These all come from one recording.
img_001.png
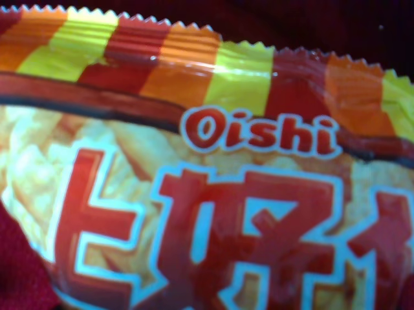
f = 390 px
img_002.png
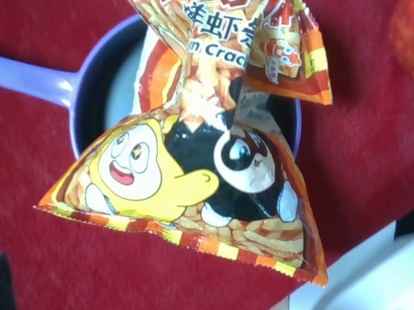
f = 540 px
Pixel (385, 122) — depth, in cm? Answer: around 37.5 cm
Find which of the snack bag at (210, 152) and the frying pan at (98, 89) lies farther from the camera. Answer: the frying pan
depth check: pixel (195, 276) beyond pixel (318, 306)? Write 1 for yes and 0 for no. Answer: 0
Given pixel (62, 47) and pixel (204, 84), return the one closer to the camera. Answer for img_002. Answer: pixel (204, 84)
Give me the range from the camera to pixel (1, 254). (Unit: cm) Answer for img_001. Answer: around 14.4 cm
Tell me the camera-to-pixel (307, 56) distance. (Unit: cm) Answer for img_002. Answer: around 29.0 cm
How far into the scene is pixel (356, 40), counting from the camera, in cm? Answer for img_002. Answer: around 37.5 cm
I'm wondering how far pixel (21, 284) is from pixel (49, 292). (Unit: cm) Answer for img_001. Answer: around 1.1 cm
